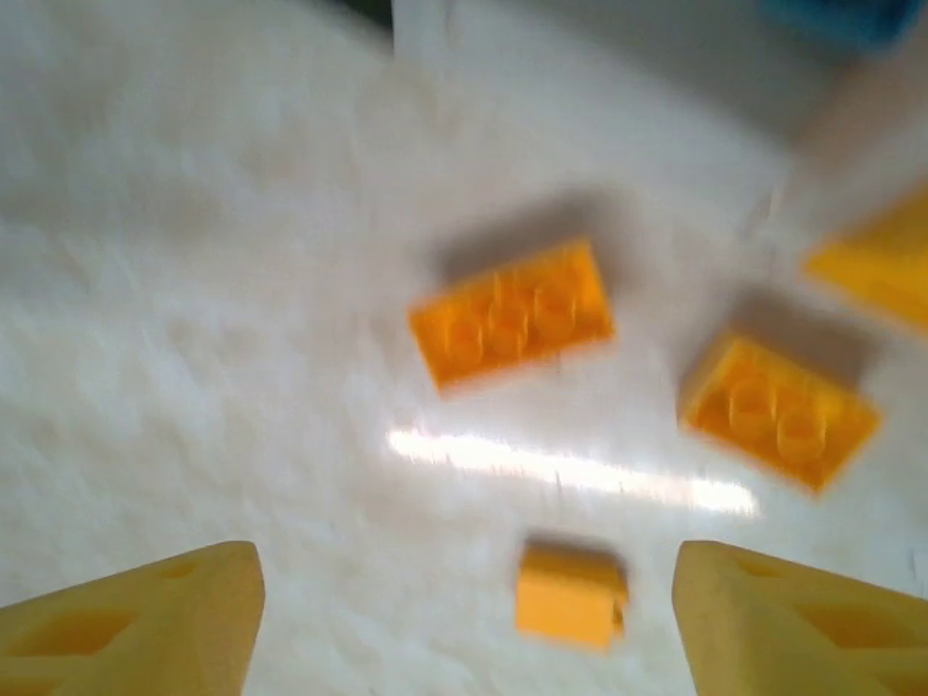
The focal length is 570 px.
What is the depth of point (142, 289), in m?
0.246
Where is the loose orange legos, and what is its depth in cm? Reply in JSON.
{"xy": [508, 312], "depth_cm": 18.4}
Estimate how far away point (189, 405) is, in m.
0.261
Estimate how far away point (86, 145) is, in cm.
22.9
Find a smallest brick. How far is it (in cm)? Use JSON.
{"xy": [572, 592], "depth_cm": 21.9}
